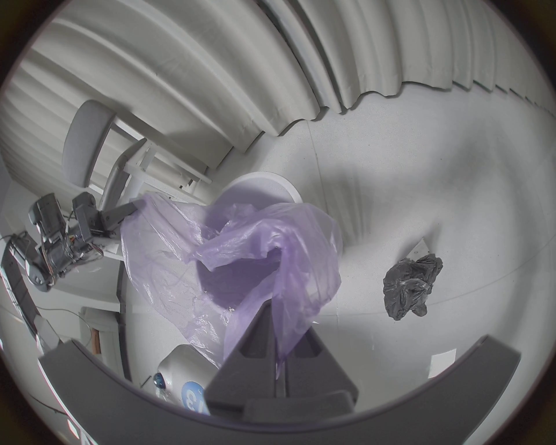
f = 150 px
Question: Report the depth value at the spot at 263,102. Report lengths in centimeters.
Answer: roughly 47.7 cm

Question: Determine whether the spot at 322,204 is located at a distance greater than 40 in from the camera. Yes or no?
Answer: no

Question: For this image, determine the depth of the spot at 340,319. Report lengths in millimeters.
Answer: roughly 298 mm

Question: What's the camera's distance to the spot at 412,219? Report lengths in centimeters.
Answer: roughly 28.3 cm

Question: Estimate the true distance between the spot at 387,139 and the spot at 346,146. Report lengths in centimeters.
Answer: roughly 13.7 cm

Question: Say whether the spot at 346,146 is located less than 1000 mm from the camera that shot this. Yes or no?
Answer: yes

